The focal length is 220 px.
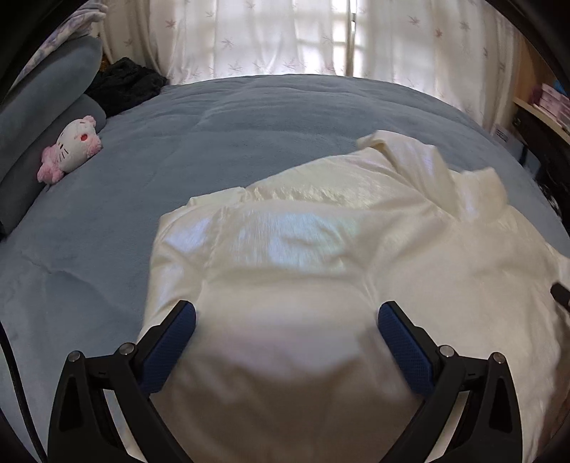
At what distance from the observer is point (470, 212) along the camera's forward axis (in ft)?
0.580

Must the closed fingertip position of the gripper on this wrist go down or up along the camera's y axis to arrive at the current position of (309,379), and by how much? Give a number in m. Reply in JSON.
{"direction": "down", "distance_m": 0.030}

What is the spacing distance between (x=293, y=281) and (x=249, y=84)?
78.1 cm

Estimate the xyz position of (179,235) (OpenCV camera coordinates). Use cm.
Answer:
(-7.4, -0.4, 14.1)

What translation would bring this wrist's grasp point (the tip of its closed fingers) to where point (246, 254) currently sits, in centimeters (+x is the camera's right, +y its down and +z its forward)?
(-2.3, -2.7, 0.0)

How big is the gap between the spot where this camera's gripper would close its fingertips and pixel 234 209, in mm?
71

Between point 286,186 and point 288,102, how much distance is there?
1.176 ft

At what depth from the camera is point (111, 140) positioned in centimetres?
40.3

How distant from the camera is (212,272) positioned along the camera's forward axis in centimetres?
12.7

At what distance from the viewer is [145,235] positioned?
19.9 cm

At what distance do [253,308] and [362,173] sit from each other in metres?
0.144

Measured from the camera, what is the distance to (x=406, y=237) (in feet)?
0.470

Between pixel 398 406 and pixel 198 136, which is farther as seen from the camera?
pixel 198 136

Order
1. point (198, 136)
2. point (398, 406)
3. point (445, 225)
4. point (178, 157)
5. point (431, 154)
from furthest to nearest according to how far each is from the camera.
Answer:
point (198, 136) → point (178, 157) → point (431, 154) → point (445, 225) → point (398, 406)

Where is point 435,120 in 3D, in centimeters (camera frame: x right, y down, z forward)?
(42.0, -33.5, 43.1)

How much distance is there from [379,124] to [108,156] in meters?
0.583

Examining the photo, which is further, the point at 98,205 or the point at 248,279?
the point at 98,205

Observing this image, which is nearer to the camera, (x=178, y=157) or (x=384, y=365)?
(x=384, y=365)

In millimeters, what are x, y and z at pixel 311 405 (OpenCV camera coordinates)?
(13, 76, 81)

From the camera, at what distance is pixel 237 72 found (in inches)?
33.52

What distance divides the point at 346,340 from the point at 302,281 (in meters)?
0.041

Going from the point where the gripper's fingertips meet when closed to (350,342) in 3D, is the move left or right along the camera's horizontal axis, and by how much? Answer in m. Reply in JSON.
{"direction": "right", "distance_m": 0.033}

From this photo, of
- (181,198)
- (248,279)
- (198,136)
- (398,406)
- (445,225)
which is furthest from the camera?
(198,136)

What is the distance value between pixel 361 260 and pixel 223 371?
0.103 meters

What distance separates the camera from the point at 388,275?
0.130m

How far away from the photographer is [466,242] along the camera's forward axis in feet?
0.490

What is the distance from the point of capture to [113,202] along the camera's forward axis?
0.241m
